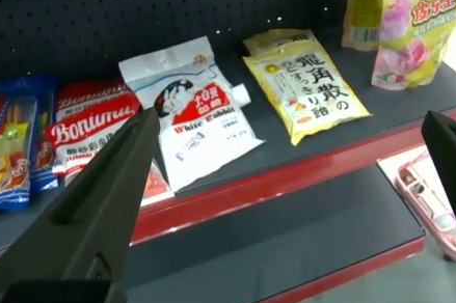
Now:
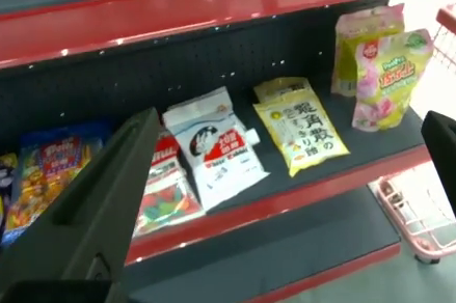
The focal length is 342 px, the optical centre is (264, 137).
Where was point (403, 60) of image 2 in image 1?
out of view
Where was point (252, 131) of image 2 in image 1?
[241, 87]
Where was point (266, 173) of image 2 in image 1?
[259, 141]
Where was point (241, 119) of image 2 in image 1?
[226, 74]
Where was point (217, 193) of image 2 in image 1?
[190, 167]
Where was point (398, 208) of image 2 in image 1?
[422, 198]
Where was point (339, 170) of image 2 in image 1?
[357, 137]
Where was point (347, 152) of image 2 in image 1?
[367, 113]
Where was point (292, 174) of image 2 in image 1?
[294, 142]
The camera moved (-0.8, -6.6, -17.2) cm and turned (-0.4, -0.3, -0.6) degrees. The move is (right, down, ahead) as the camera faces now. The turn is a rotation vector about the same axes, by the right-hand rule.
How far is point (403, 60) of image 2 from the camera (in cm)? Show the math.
In image 1: out of view, so can't triangulate
Depth ≈ 64.0 cm
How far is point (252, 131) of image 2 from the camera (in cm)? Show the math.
In image 1: (241, 87)
Lens distortion: small
With the camera's turn undone = (241, 87) rotated by (0.4, 0.3, 0.6) degrees = (243, 84)
Parallax in y = 84 − 131 = -47 px
Pixels from centre = 84 − 137 = -53 px
Depth = (focal length × move down − pixels from centre × move ahead) ÷ parallax = (342 × (-6.6) − (-53) × (-17.2)) ÷ (-47) = (-2257.2 − 911.6) ÷ (-47) = -3168.8 ÷ (-47) = 67.4 cm
